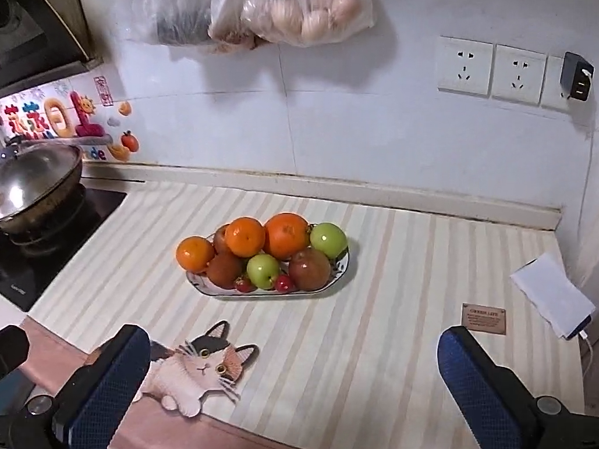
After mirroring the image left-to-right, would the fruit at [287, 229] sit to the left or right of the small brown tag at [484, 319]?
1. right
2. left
1. right
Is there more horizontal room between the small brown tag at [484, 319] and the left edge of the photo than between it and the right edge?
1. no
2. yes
2. yes
